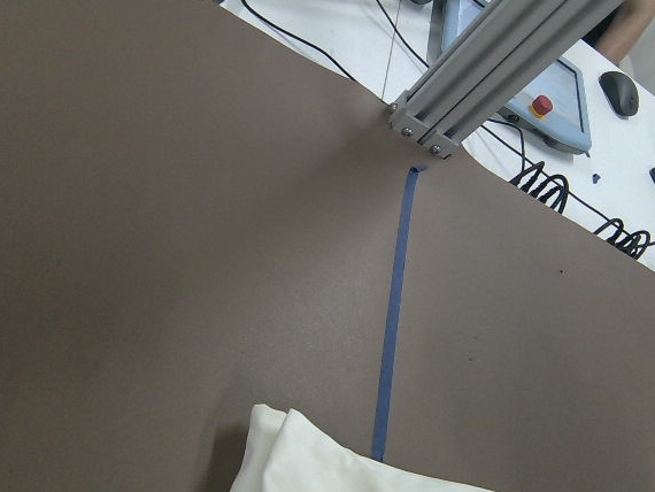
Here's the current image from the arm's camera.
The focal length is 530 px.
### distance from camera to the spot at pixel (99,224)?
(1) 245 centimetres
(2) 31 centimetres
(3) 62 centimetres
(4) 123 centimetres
(2) 31 centimetres

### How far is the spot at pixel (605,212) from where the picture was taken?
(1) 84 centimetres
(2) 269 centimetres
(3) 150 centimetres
(1) 84 centimetres

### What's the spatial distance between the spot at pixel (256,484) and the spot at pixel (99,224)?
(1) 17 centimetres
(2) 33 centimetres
(1) 17 centimetres

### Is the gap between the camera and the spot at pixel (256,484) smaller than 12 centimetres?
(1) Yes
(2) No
(2) No

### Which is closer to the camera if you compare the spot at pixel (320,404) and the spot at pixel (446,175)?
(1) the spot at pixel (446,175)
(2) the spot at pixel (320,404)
(2) the spot at pixel (320,404)

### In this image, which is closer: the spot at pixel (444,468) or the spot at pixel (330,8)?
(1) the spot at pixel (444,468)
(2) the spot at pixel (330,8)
(1) the spot at pixel (444,468)

